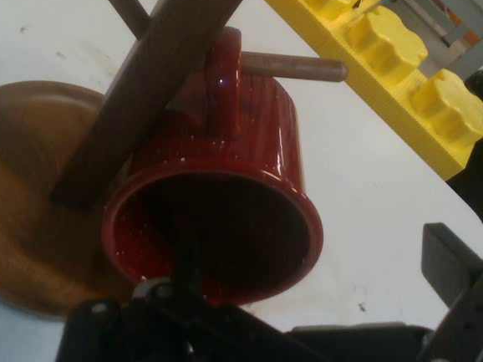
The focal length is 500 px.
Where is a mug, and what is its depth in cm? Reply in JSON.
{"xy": [236, 195], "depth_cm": 27.1}
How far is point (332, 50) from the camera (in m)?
0.812
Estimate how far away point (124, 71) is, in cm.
20.6
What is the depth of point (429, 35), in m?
2.393
